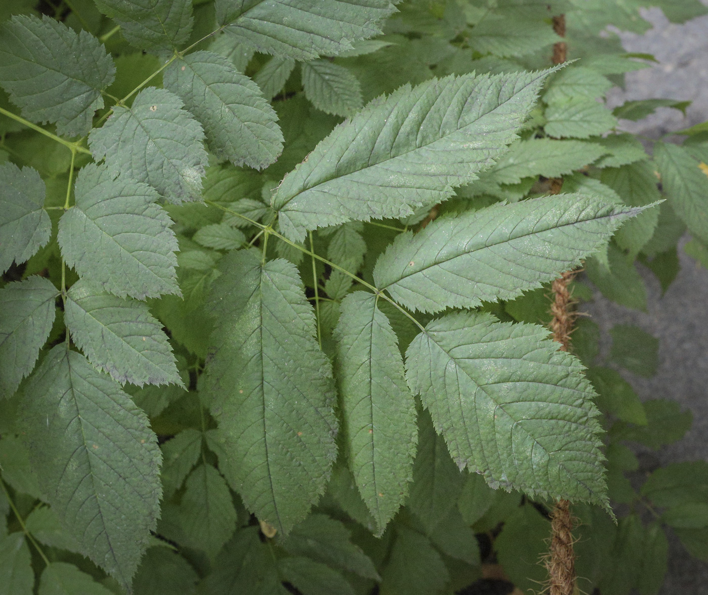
Q1. How long do you think the green leaflet at [271, 388] is? A rough figure will do.
A1. Judging from the image, the green leaflet at [271, 388] is about 4 inches long.

Q2. Can you estimate how long the glaucous green leaf at [405, 151] is? A rough figure will do.
A2. In real life, the glaucous green leaf at [405, 151] is about 4 inches long.

Q3. Could you tell me whether the glaucous green leaf at [405, 151] would fit into a gap 0.7 inches wide? (yes/no)
A3. No

Q4. Before the grasp: does the green leaflet at [271, 388] fit within a 3.5 inches grip aperture? (yes/no)
A4. Yes

Q5. Range to the green stem at [318, 258]? A rough figure will do.
A5. Along the camera's viewing axis, the green stem at [318, 258] is 11 inches out.

Q6. How much does the green stem at [318, 258] measure along its longest side? A rough figure will do.
A6. At its longest, the green stem at [318, 258] measures roughly 4 inches.

Q7. Measure the slender green twig at [315, 288] to the green leaflet at [271, 388], straight line. A rough figure will do.
A7. The distance from the slender green twig at [315, 288] to the green leaflet at [271, 388] is 2 inches.

